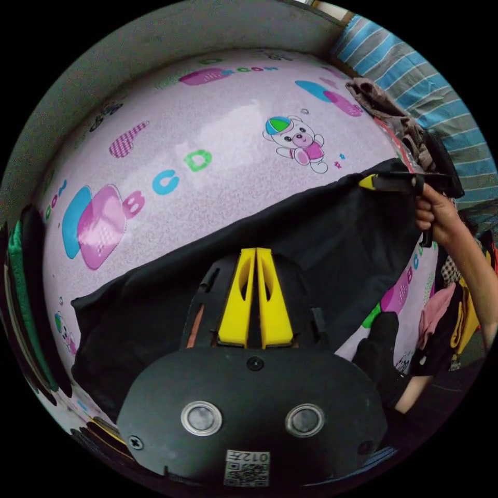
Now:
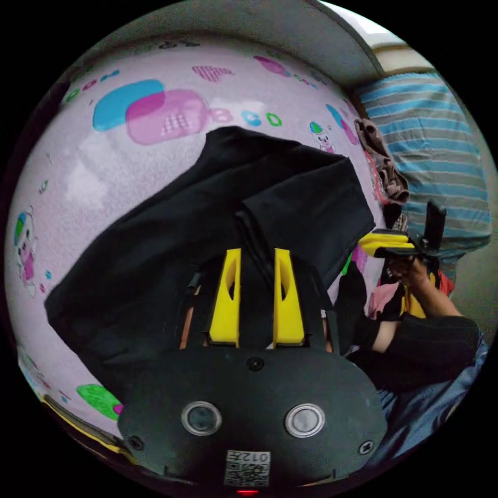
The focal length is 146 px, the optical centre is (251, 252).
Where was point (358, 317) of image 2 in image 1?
[380, 379]
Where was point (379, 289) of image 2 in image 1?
[432, 301]
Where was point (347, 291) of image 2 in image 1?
[366, 353]
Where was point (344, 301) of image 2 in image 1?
[362, 364]
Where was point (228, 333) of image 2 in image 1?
on the gripper
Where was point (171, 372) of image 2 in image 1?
on the gripper
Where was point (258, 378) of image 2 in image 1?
on the gripper
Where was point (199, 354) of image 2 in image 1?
on the gripper
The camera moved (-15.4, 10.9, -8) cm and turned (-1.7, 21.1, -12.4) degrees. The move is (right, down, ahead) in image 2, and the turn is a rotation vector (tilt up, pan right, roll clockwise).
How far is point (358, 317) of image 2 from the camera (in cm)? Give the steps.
Match in image 1: (380, 379)
Lens distortion: too large to triangulate
Estimated depth: about 29.5 cm
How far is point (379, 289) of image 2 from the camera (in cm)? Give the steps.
Match in image 1: (432, 301)
Lens distortion: too large to triangulate
Estimated depth: about 52.5 cm
